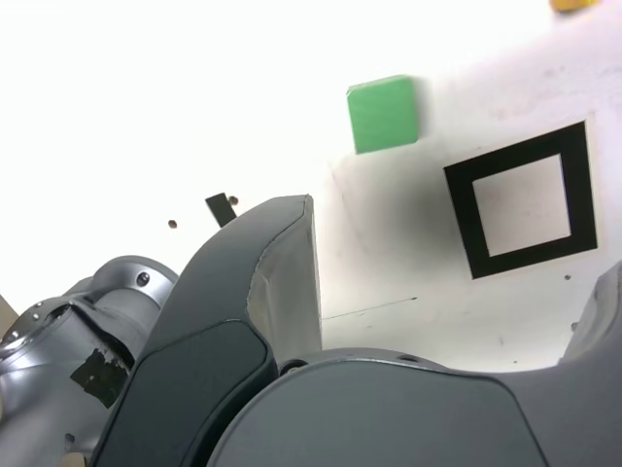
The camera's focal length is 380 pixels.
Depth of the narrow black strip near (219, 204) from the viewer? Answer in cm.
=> Roughly 32.5cm from the viewpoint.
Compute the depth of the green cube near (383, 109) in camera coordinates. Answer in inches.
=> It's about 9.2in away.
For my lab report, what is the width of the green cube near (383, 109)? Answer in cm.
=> Something like 4.0cm.
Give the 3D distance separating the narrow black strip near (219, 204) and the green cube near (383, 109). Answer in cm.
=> I'd say 16.1cm.
